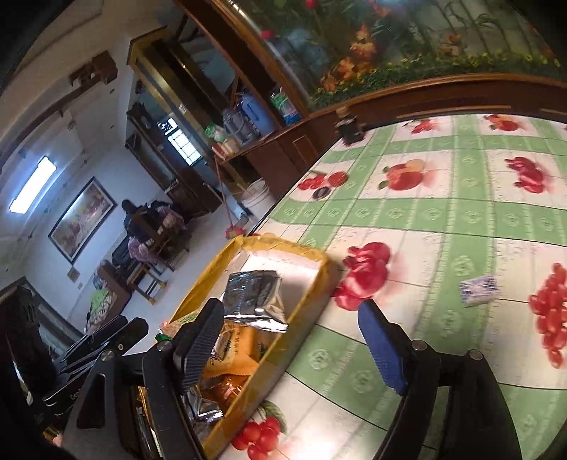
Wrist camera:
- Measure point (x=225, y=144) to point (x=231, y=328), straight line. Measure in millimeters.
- From point (x=225, y=144) to point (x=231, y=328) it is 1861mm.
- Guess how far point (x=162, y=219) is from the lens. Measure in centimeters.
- Point (x=162, y=219) lies at roughly 284.3cm from the camera.
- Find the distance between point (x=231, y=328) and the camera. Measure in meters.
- Relative to the camera, point (x=231, y=328) sits at a depth of 0.205m.
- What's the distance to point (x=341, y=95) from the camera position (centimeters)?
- The estimated depth of point (x=341, y=95) from the camera is 100.9cm.
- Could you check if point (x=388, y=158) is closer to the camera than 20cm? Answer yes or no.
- No.
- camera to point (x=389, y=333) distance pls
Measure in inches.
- The z-distance from the camera to point (x=389, y=333) is 3.1in.
